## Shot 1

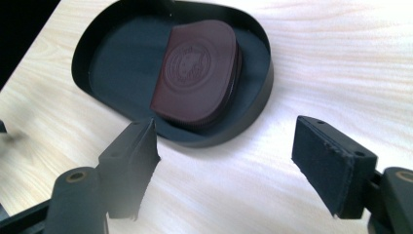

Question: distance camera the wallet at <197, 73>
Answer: 20.8 centimeters

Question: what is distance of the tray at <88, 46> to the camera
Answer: 33.2 centimeters

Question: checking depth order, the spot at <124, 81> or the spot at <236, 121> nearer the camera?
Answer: The spot at <236, 121>

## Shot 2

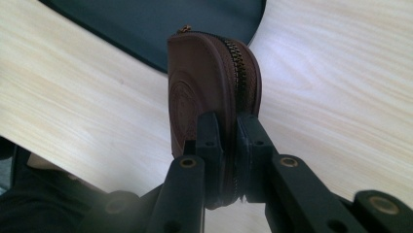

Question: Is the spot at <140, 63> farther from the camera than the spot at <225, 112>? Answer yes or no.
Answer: Yes

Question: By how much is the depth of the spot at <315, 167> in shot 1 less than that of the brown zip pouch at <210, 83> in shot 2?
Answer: 3.4 centimeters

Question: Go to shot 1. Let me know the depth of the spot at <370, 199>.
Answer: 6.6 centimeters

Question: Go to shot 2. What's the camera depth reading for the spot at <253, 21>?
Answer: 22.6 centimeters

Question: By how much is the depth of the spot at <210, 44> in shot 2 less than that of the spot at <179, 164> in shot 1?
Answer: 9.9 centimeters

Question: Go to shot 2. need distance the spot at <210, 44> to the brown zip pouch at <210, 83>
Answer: 2.1 centimeters

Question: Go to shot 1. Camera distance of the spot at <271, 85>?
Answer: 19.7 centimeters

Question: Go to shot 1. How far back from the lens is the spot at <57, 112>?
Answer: 33.0 centimeters

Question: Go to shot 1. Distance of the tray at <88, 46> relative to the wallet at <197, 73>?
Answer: 22.7 centimeters

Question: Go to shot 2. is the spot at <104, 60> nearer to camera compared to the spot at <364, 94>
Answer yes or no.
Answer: No

